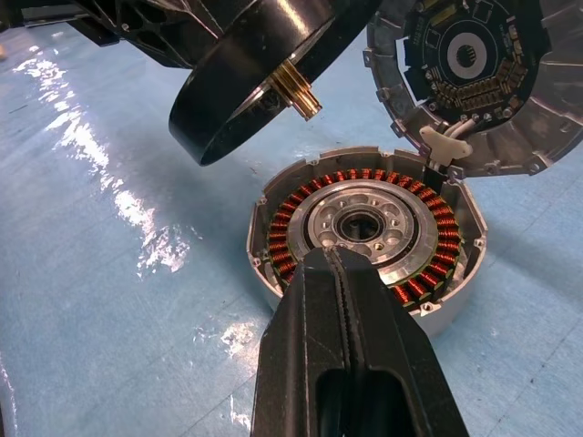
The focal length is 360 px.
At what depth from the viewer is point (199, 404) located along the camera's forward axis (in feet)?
0.466

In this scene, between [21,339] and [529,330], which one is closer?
[529,330]

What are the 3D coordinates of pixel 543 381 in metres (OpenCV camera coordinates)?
(0.091, 0.058, 0.125)

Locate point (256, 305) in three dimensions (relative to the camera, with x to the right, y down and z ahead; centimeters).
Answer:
(-1.4, 4.0, 16.6)

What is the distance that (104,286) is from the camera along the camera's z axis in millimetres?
188

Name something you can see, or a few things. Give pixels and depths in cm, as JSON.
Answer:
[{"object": "motor housing", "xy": [364, 233], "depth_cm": 16.1}]

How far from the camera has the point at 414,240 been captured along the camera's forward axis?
141 mm

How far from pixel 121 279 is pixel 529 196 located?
215 millimetres

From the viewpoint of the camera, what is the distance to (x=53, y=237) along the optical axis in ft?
0.733

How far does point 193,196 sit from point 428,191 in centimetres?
13.9

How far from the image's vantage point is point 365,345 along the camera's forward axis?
62mm

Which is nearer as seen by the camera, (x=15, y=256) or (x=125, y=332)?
(x=125, y=332)

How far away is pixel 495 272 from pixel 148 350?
157 mm

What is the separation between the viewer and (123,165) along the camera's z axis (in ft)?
0.870

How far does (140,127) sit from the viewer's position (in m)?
0.298

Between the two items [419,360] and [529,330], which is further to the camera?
[529,330]

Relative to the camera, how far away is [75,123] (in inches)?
12.84
